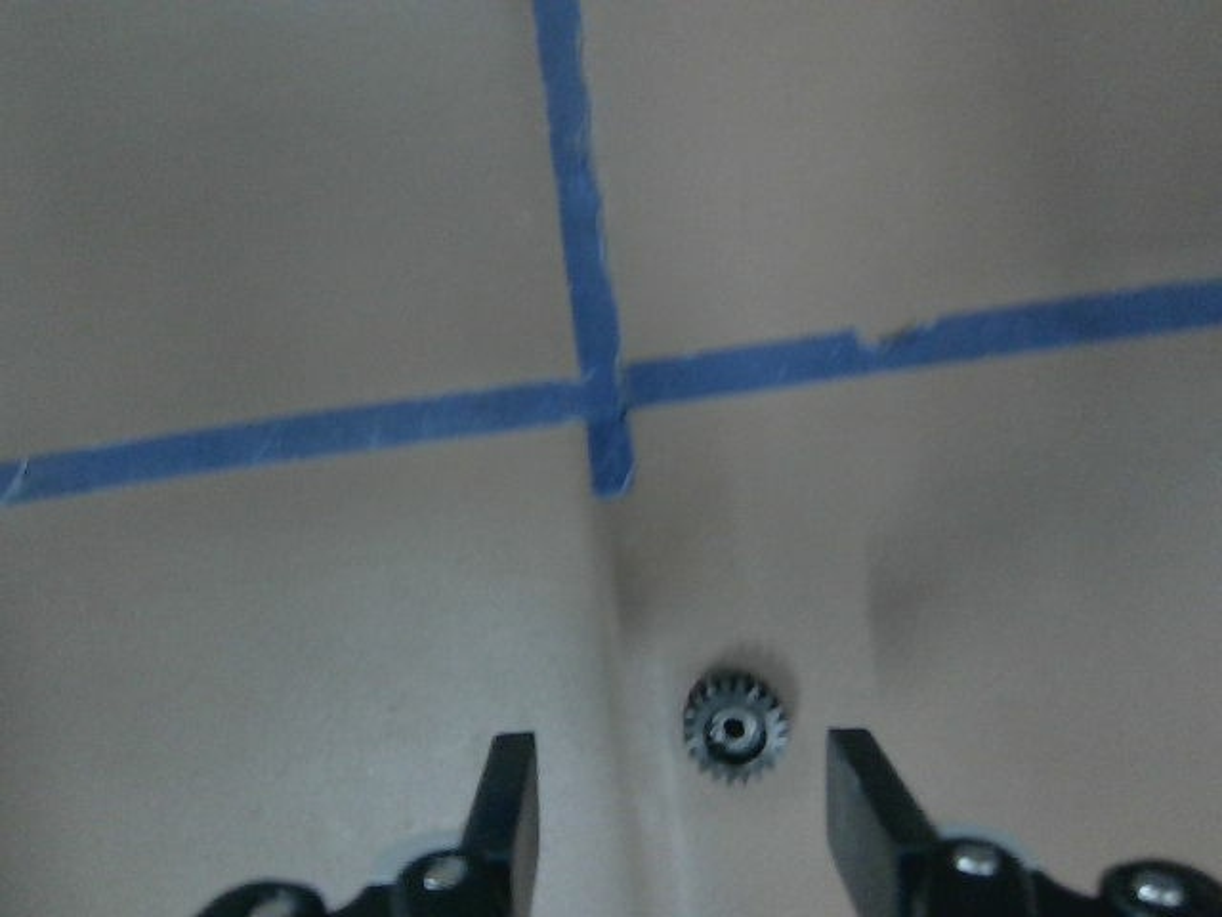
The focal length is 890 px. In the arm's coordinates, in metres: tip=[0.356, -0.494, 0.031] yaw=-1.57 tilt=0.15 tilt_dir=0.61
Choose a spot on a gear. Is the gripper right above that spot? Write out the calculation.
Gear: pixel (736, 726)
Going straight down, the gripper lands at: (683, 724)
Offset right in the image ~ 0.011 m
Offset up in the image ~ 0.000 m
Image right, in the arm's axes = (cos(yaw), sin(yaw)) = (cos(-1.57), sin(-1.57)) = (0.001, -1.000)
Image up, in the arm's axes = (-sin(yaw), cos(yaw)) = (1.000, 0.001)
Move = offset right * image right + offset up * image up = 0.011 * (0.001, -1.000) + 0.000 * (1.000, 0.001) = (0.000, -0.011) m
New position = tip + move = (0.356, -0.494) + (0.000, -0.011) = (0.356, -0.505) m
Length of the move = sqrt(0.000**2 + (-0.011)**2) = 0.011 m
Lined up (within 0.02 m)? 0.011 < 0.02, so yes
